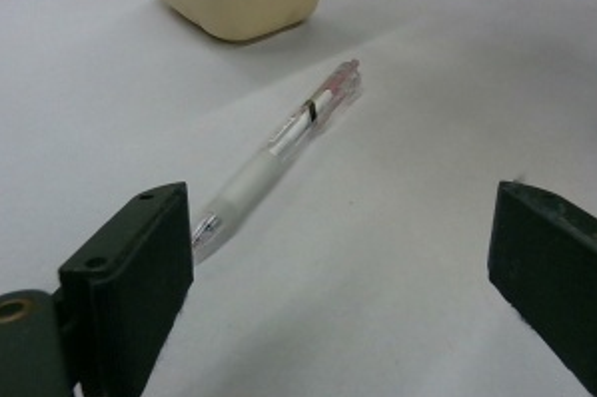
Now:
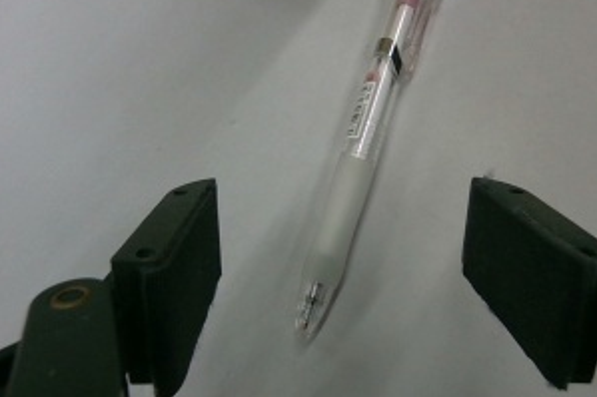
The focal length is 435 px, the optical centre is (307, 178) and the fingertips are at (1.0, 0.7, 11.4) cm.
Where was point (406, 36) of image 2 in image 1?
[323, 107]
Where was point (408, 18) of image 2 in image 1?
[328, 97]
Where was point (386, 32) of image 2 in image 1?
[311, 98]
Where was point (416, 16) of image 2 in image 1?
[334, 99]
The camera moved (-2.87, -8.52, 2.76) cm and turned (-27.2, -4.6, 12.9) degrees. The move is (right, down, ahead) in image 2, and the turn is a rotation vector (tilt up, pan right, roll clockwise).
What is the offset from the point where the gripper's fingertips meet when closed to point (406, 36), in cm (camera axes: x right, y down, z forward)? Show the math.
Same point in image 1: (323, 107)
Lens distortion: small
With the camera's turn undone = (323, 107) rotated by (27.2, 4.6, -12.9) degrees = (319, -150)
Disparity in y = -150 - 36 = -186 px
Pixels from centre = -150 - 178 = -328 px
Depth = (focal length * move down - pixels from centre * move ahead) / disparity = (435 * (-8.52) - (-328) * 2.76) / (-186) = (-3706.2 - (-905.28)) / (-186) = -2800.92 / (-186) = 15.1 cm
Right of the camera = (x - centre x) * depth / focal length = (406 - 307) * 15.1 / 435 = 3.4 cm
Down from the camera = (y - centre y) * depth / focal length = (36 - 178) * 15.1 / 435 = -4.9 cm
Offset = (right, down, depth) - fingertips = (3.4, -4.9, 15.1) - (1.0, 0.7, 11.4) = (2.4, -5.6, 3.7) cm
Is that point where the fingertips would close? no
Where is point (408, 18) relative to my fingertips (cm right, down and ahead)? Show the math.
Same point in image 1: (328, 97)
Lens distortion: small
With the camera's turn undone = (328, 97) rotated by (27.2, 4.6, -12.9) degrees = (322, -167)
Disparity in y = -167 - 18 = -185 px
Pixels from centre = -167 - 178 = -345 px
Depth = (focal length * move down - pixels from centre * move ahead) / disparity = (435 * (-8.52) - (-345) * 2.76) / (-185) = (-3706.2 - (-952.2)) / (-185) = -2754 / (-185) = 14.9 cm
Right of the camera = (x - centre x) * depth / focal length = (408 - 307) * 14.9 / 435 = 3.5 cm
Down from the camera = (y - centre y) * depth / focal length = (18 - 178) * 14.9 / 435 = -5.5 cm
Offset = (right, down, depth) - fingertips = (3.5, -5.5, 14.9) - (1.0, 0.7, 11.4) = (2.5, -6.2, 3.5) cm
Is that point where the fingertips would close? no
